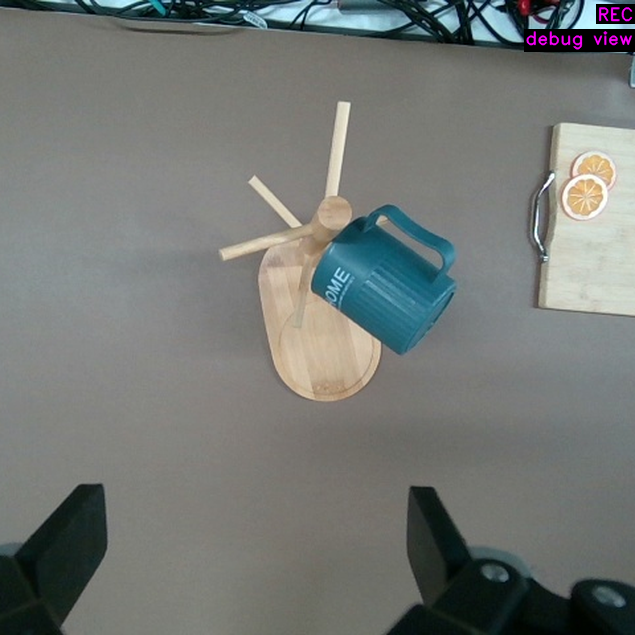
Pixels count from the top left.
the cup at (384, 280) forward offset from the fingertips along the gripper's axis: 9.7 inches
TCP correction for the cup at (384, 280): 3.3 inches to the right / 2.9 inches up
